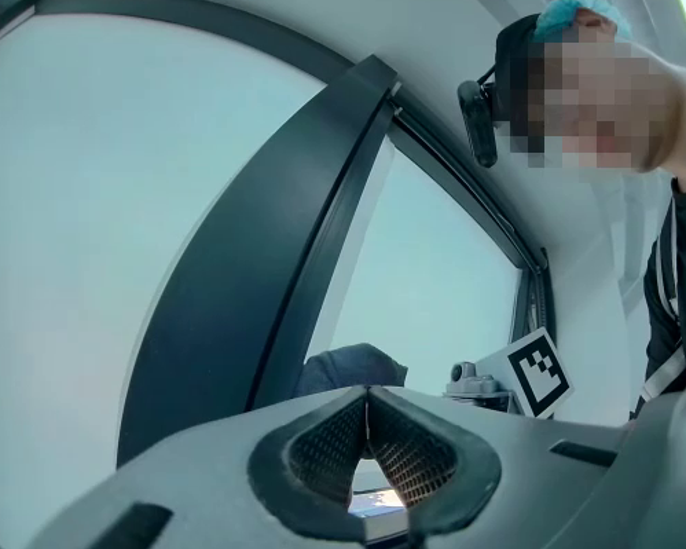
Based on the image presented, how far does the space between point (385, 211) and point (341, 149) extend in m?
0.24

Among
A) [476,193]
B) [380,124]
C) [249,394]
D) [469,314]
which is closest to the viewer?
[249,394]

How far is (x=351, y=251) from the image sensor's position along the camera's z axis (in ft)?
1.28

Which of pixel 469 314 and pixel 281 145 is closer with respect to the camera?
pixel 281 145

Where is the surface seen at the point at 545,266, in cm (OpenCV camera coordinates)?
(78.1, -4.3, 59.6)

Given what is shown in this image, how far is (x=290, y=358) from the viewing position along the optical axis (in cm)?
16.4

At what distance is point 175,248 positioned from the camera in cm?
24.5

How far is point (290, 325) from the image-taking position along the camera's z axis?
6.74 inches

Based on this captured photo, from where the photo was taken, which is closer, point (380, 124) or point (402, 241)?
point (380, 124)

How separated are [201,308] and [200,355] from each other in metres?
0.03

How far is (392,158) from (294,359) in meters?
0.48

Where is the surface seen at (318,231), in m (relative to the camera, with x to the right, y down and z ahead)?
(-0.025, -0.042, 0.203)

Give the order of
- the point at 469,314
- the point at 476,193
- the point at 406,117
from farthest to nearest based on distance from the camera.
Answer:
the point at 469,314, the point at 476,193, the point at 406,117

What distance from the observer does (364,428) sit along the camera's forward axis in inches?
3.70

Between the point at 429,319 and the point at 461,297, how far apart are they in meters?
0.14

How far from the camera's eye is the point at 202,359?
0.371 ft

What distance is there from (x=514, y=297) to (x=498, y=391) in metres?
0.74

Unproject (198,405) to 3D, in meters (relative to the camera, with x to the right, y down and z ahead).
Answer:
(-0.092, 0.080, 0.104)

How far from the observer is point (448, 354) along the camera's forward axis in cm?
46.7

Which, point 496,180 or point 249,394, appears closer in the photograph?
point 249,394

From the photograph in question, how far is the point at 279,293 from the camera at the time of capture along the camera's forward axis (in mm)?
148

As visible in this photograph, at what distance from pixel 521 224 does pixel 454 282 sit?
1.052ft

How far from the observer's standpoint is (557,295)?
0.54 m
